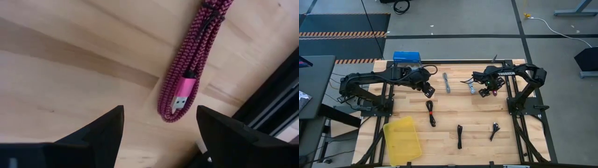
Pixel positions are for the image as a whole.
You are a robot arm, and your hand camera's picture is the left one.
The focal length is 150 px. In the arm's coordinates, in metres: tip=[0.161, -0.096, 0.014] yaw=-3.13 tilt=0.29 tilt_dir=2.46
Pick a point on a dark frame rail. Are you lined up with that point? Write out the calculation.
Dark frame rail: pixel (275, 100)
Spot straight below the gripper: (151, 86)
Gap right in the image ≈ 0.146 m
Gap up in the image ≈ -0.033 m
Image right, in the arm's axes = (cos(yaw), sin(yaw)) = (cos(-3.13), sin(-3.13)) = (-1.000, -0.012)
Image up, in the arm's axes = (-sin(yaw), cos(yaw)) = (0.012, -1.000)
Move = gap right × image right + gap up × image up = 0.146 × (-1.000, -0.012) + (-0.033) × (0.012, -1.000) = (-0.146, 0.031) m
New position = tip + move = (0.161, -0.096) + (-0.146, 0.031) = (0.015, -0.065) m
Distance to move = √((-0.146)² + 0.031²) = 0.149 m
Lined up (within 0.02 m)? 0.149 ≥ 0.02, so no
